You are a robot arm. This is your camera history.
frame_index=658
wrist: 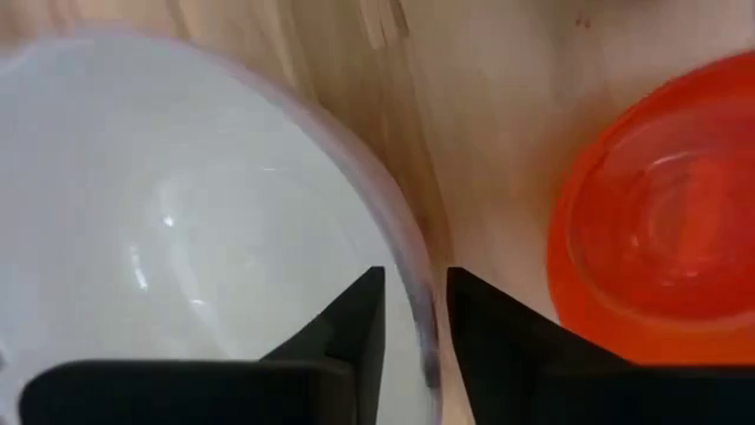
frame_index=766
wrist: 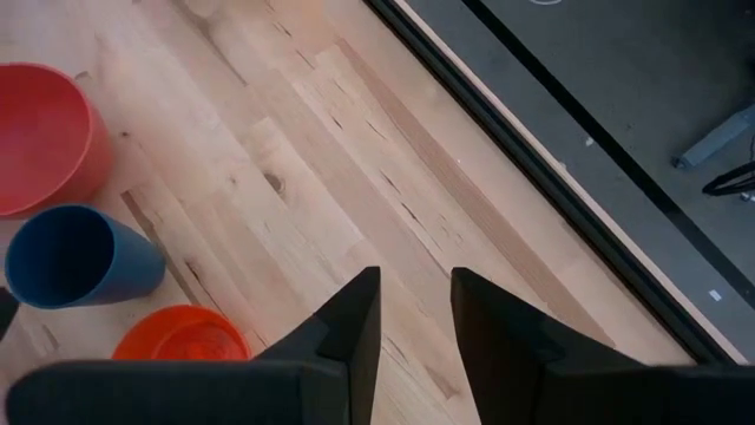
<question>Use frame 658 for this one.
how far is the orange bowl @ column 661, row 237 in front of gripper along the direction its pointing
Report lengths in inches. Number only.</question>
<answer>1.8</answer>
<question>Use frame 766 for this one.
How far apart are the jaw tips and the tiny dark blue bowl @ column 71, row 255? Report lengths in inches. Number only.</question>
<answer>13.6</answer>
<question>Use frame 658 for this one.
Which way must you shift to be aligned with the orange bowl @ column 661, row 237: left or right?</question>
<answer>right</answer>
